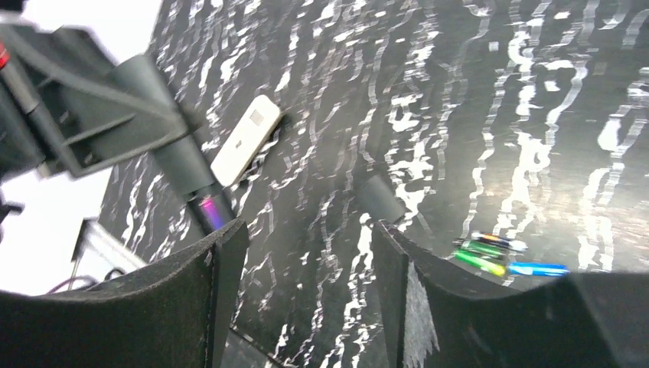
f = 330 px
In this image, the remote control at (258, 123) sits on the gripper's left.
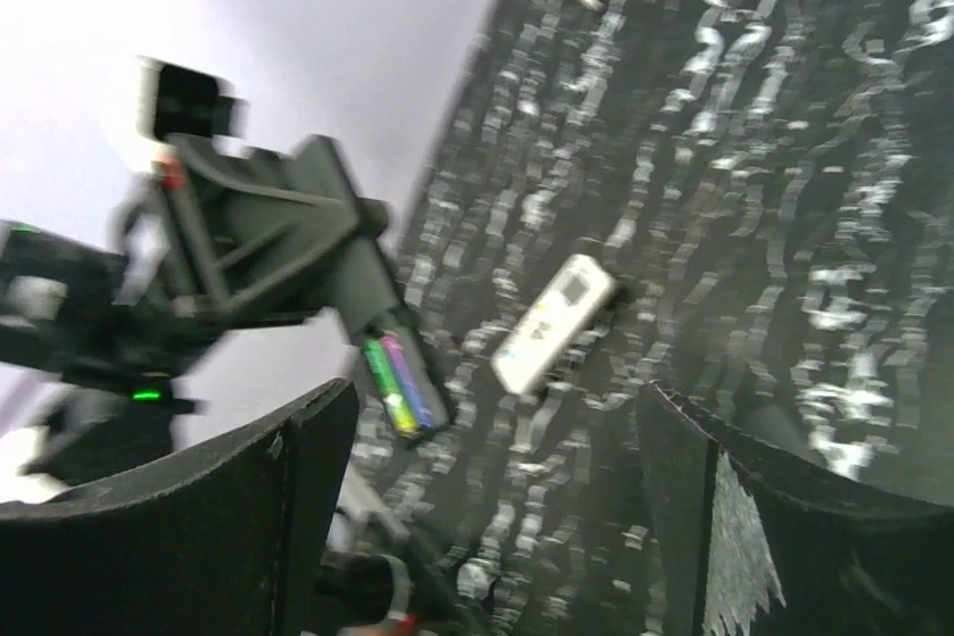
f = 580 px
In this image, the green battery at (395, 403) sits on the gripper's left.
